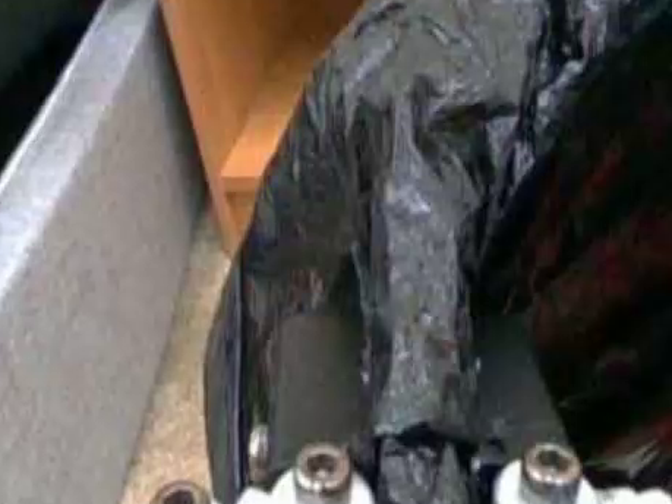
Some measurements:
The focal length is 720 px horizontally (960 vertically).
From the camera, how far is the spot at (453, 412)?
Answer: The camera sees the spot at (453, 412) at a depth of 106 mm.
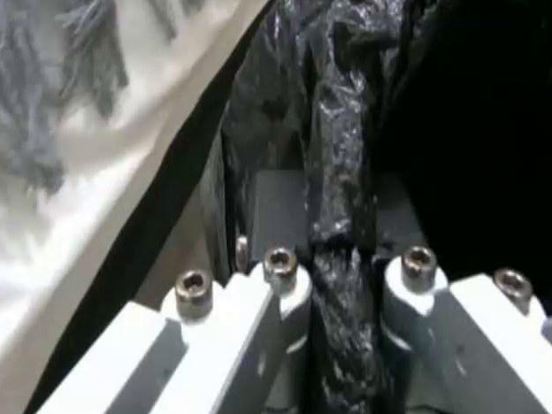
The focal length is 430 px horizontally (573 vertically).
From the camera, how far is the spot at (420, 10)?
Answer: The camera sees the spot at (420, 10) at a depth of 110 mm.
